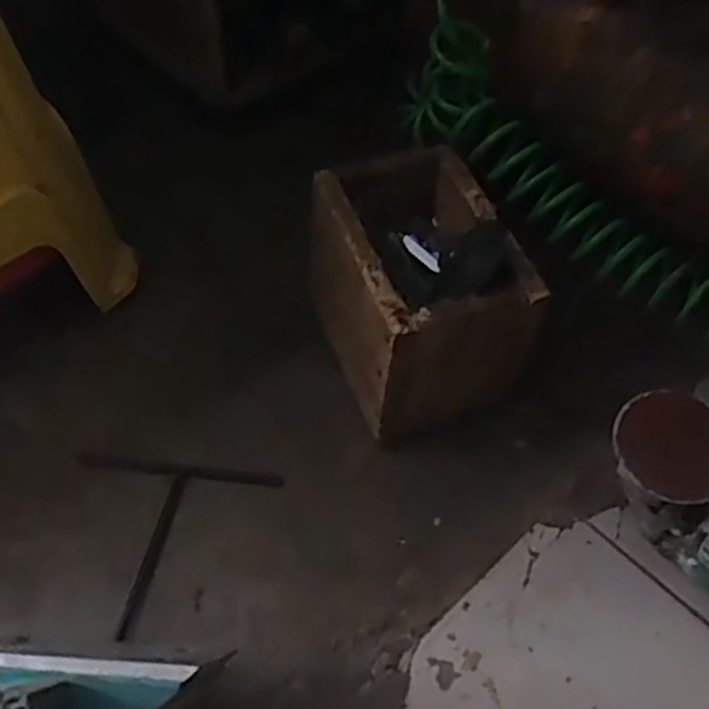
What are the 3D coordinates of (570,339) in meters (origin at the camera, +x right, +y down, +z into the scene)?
(0.199, -0.014, 0.694)

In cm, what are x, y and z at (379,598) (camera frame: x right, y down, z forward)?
(2.1, 20.1, 61.9)

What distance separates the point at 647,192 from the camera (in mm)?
638

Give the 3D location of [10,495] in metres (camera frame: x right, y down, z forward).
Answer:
(-0.295, 0.121, 0.657)

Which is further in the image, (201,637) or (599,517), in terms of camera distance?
(599,517)

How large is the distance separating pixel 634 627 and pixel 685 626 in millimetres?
43

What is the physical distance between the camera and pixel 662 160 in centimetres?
62.0

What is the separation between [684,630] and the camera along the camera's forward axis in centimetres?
60.2

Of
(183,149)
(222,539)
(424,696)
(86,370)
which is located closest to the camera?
(424,696)

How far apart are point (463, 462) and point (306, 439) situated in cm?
14.9

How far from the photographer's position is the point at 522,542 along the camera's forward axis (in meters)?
0.649

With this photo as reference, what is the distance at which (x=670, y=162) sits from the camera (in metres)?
0.618

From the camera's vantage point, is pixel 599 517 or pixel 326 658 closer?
pixel 326 658

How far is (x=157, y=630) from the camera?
0.593 m

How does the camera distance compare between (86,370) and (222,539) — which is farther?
(86,370)

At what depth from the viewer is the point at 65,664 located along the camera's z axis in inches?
18.20

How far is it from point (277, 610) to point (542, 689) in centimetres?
21.6

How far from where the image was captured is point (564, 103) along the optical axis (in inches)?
27.38

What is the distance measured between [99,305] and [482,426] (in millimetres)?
384

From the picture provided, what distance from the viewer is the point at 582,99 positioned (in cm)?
69.1

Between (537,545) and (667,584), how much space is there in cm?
11.1

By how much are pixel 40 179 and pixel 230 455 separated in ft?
0.941

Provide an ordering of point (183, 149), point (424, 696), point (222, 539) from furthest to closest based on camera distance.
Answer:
point (183, 149)
point (222, 539)
point (424, 696)
